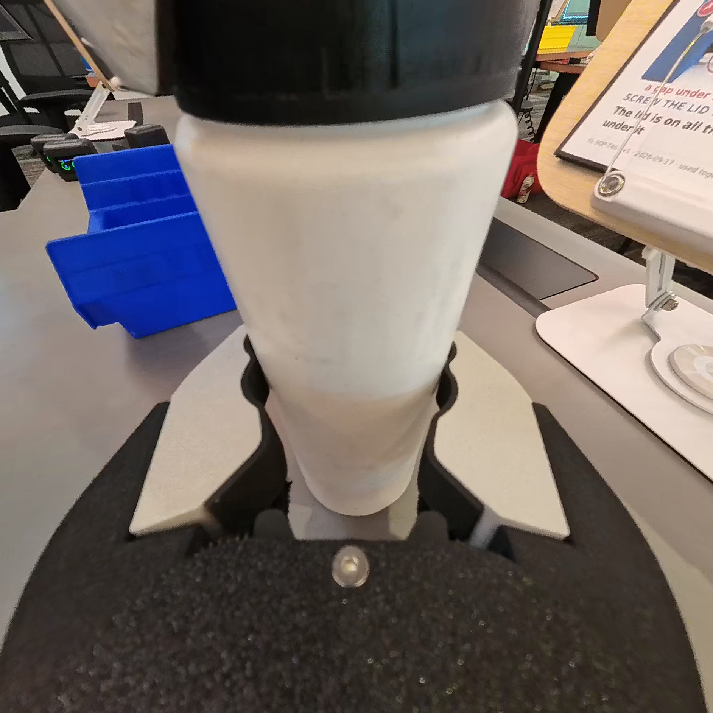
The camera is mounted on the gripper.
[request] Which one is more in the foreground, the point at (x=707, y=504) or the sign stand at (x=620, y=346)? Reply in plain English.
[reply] Of the sign stand at (x=620, y=346) and the point at (x=707, y=504), the one nearer the lens is the point at (x=707, y=504).
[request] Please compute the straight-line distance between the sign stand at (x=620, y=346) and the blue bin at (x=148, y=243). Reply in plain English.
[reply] The Euclidean distance from the sign stand at (x=620, y=346) to the blue bin at (x=148, y=243) measures 39.1 cm.
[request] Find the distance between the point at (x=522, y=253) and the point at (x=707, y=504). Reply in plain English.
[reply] The estimated distance from the point at (x=707, y=504) to the point at (x=522, y=253) is 28.9 cm.
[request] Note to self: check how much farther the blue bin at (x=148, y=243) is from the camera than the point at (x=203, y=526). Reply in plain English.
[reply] Depth-wise, the blue bin at (x=148, y=243) exceeds the point at (x=203, y=526) by 16.4 cm.
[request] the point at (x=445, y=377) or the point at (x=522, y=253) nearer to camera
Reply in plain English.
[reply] Between the point at (x=445, y=377) and the point at (x=522, y=253), the lens is nearest to the point at (x=445, y=377).
